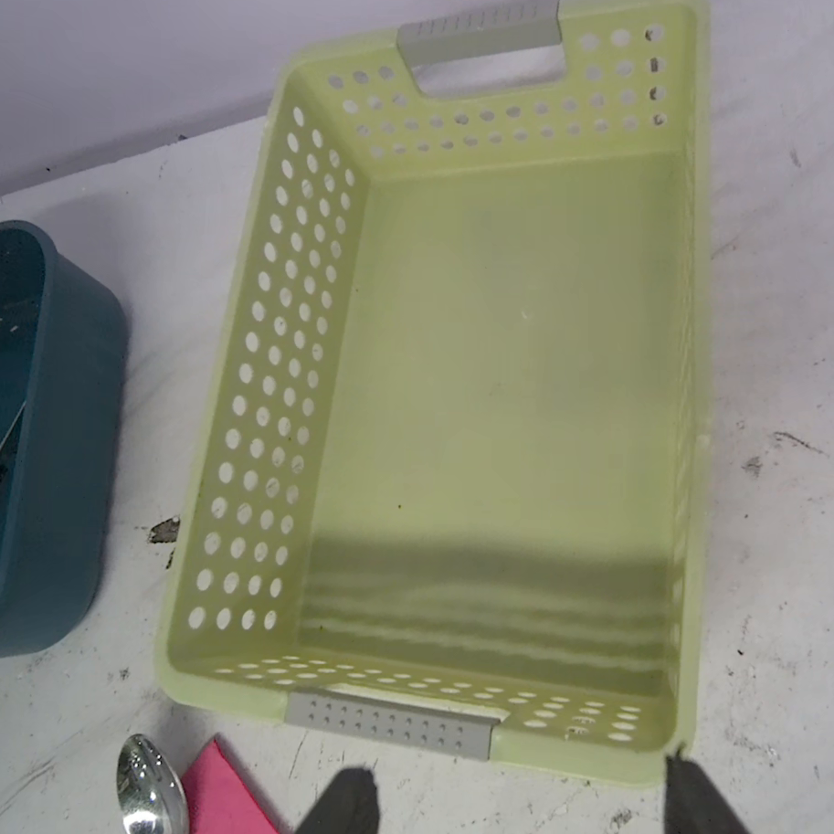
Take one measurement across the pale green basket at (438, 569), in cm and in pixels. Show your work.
Physical size ≈ 29.4 cm
Edge pixels: (414, 743), (547, 3)
Size in the image = √((547 − 414)² + (743 − 3)²) = 752 px
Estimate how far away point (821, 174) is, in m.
0.31
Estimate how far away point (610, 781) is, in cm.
19.4
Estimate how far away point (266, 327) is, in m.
0.30
